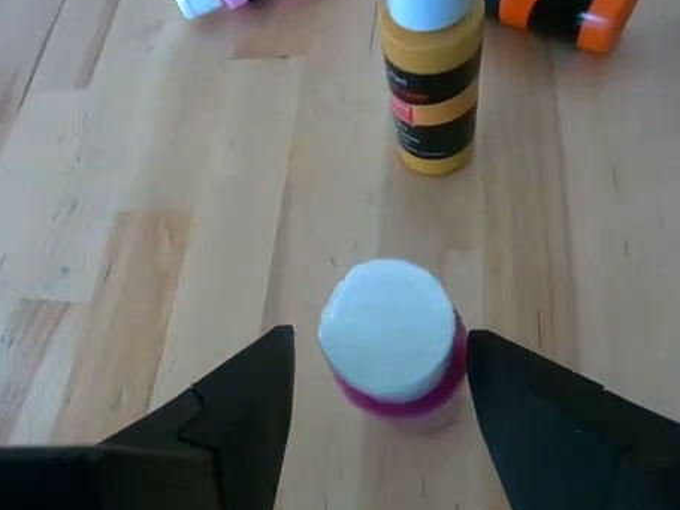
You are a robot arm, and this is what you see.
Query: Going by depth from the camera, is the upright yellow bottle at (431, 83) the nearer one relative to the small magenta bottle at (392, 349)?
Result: No.
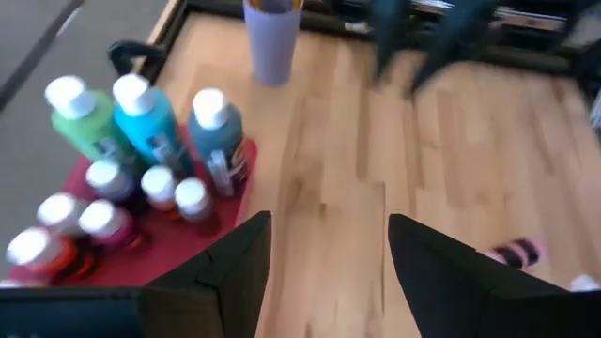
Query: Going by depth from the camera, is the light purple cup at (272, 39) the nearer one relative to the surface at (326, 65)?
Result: Yes.
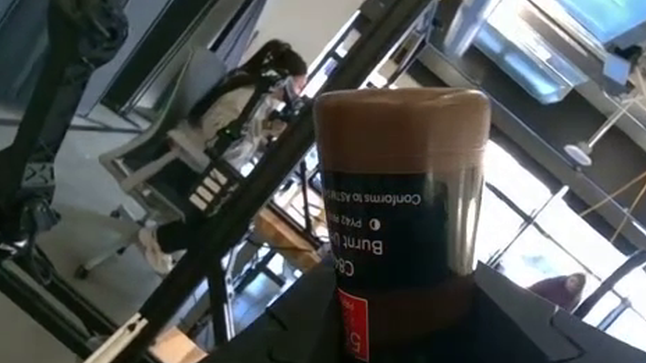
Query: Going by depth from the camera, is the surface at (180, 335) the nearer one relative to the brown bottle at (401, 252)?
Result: No.
